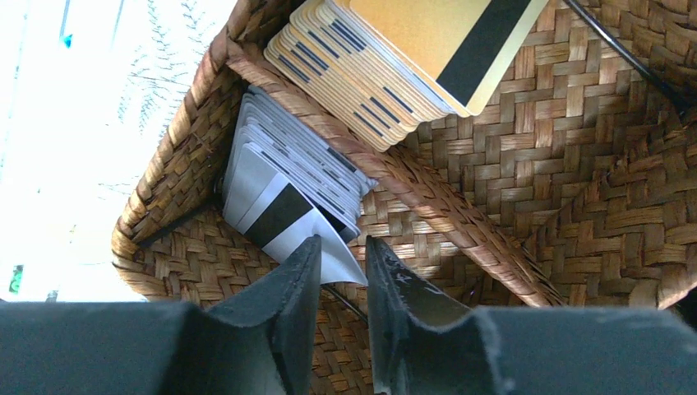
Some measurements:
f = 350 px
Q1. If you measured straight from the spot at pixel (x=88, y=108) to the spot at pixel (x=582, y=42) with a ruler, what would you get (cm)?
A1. approximately 27.5 cm

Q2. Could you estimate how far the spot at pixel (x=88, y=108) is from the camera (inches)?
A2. approximately 8.6 in

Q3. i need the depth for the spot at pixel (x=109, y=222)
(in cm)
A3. approximately 22.2 cm

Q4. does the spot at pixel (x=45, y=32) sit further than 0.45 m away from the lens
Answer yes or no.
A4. no

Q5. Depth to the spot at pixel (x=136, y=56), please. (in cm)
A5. approximately 18.6 cm

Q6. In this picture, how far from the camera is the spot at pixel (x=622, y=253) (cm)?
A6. approximately 12.9 cm

